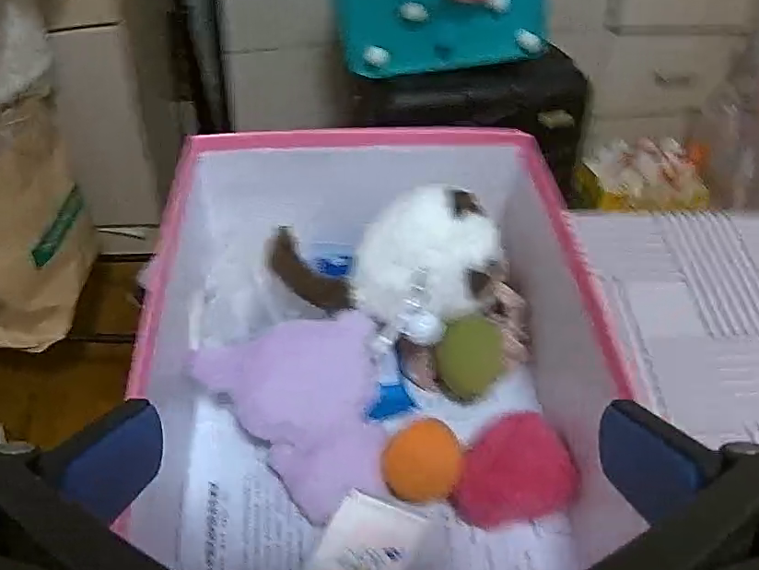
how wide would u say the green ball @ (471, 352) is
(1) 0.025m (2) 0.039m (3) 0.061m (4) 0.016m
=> (2)
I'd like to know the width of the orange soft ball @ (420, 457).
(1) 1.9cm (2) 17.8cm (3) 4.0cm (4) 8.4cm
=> (3)
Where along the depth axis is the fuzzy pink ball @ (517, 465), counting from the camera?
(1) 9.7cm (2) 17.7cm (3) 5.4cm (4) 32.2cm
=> (4)
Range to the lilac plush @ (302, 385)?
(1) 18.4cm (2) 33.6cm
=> (2)
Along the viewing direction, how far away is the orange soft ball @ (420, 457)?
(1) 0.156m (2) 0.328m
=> (2)
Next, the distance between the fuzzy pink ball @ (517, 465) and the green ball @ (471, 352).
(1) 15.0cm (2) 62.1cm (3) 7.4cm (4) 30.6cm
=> (3)
